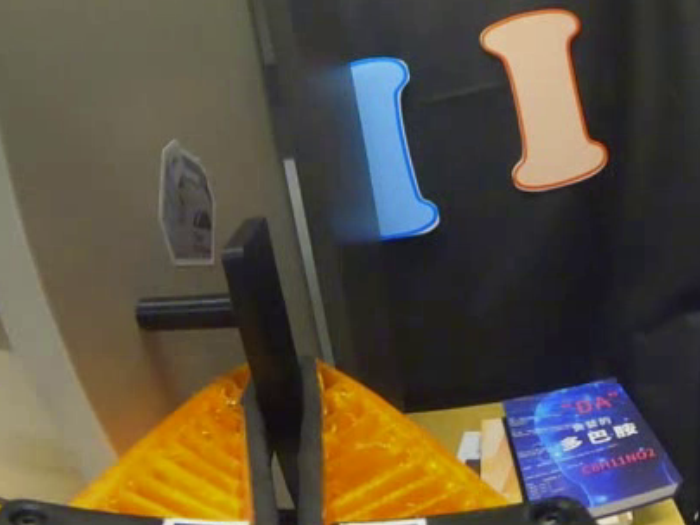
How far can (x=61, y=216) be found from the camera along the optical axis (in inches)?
4.08

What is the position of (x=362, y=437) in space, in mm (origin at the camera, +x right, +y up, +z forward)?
(3, -42, 111)

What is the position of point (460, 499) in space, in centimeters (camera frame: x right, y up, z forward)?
(2.0, -4.9, 9.0)

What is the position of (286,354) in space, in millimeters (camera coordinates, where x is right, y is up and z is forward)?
(-14, -24, 124)

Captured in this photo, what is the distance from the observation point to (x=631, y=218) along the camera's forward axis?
0.88 metres

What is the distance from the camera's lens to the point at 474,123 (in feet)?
2.71

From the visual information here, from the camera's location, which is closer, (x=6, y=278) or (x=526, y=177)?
(x=6, y=278)

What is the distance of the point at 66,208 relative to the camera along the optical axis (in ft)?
0.34

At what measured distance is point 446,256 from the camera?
90.3 cm

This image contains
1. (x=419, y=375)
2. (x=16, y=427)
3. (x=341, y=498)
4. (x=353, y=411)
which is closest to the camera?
(x=341, y=498)

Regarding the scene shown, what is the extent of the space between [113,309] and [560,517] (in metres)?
0.10

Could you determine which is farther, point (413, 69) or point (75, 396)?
point (413, 69)

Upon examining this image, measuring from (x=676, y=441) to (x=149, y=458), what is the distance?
113.7 cm

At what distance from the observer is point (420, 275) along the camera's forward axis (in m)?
0.91

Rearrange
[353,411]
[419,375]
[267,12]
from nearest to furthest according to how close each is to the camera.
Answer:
[353,411] → [267,12] → [419,375]

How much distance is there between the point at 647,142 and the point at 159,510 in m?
0.95

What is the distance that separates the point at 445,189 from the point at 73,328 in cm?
79.7

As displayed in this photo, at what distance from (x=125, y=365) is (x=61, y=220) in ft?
0.14

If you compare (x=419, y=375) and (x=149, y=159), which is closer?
(x=149, y=159)

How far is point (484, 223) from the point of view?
0.89 metres

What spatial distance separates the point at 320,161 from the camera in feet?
1.10

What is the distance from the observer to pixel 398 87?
0.77 metres

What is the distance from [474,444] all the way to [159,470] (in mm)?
761
